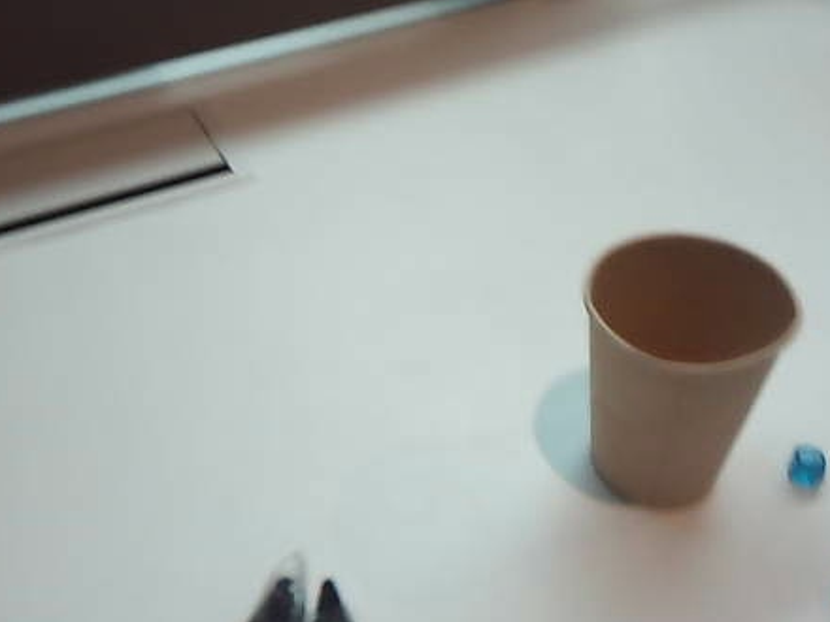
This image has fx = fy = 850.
Question: If one sentence says the cup is not left of centre and another says the cup is not right of centre, which sentence is wrong, the second or the first?
Answer: The second.

Question: Would the cup mostly fit inside a crop of the image's right half?
Answer: Yes.

